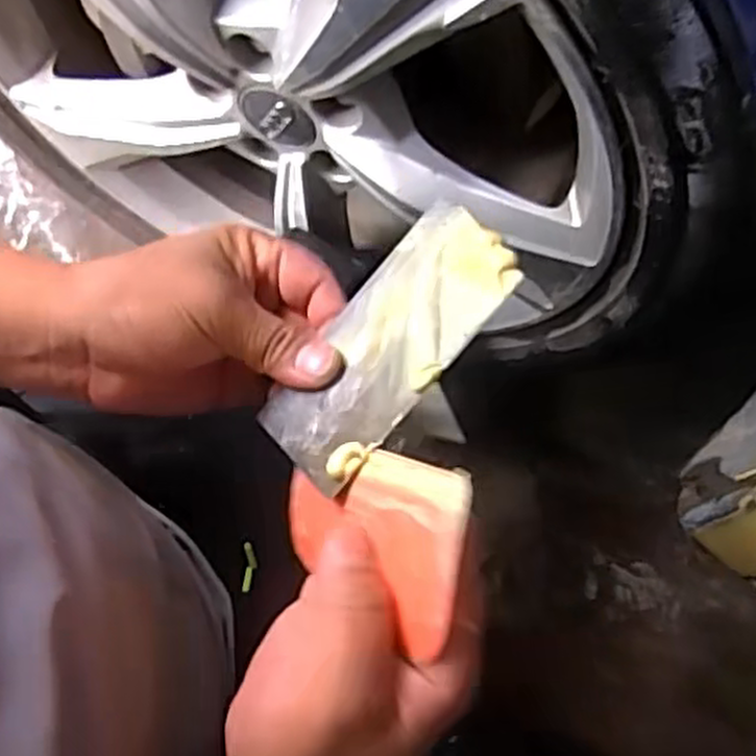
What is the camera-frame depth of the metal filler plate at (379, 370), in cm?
33.3
